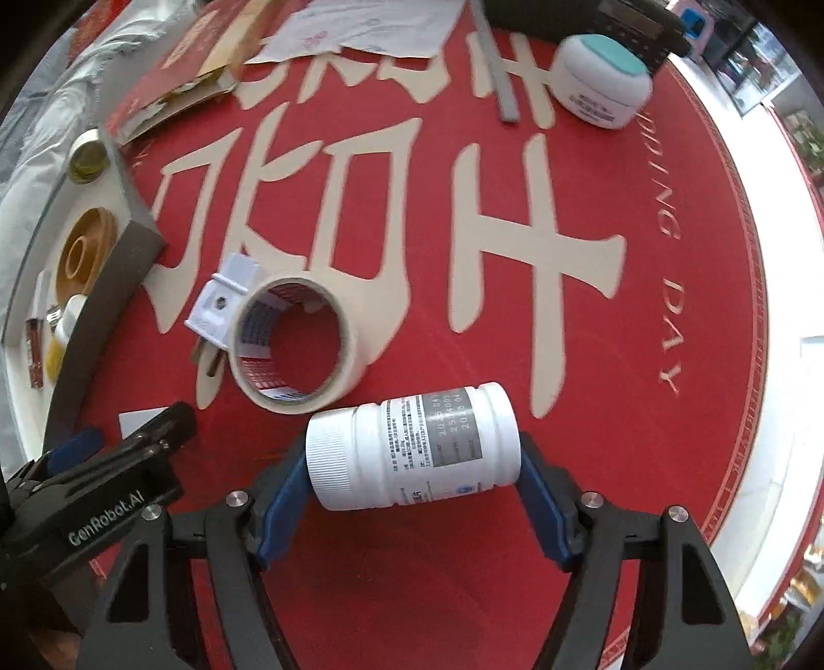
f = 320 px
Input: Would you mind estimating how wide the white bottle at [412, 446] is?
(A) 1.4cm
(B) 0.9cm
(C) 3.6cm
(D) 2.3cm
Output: C
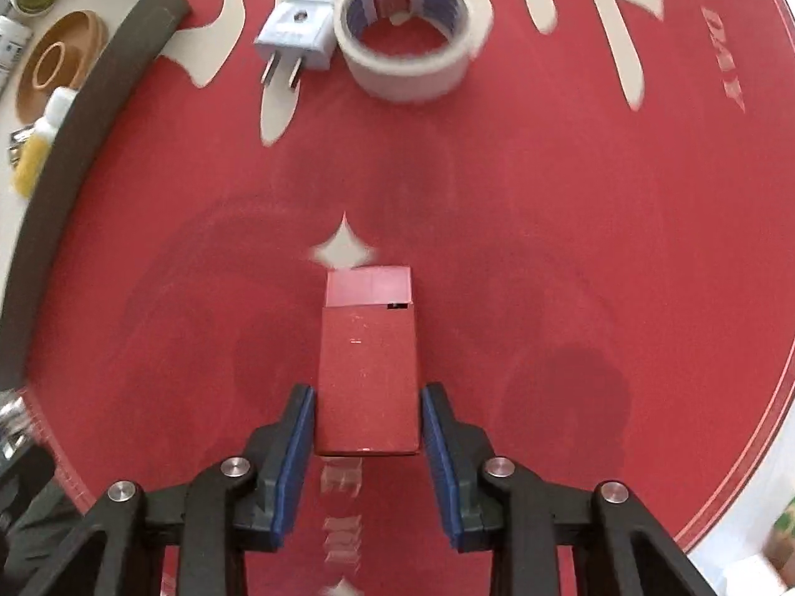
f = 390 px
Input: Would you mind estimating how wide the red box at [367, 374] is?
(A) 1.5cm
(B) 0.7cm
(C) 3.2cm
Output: C
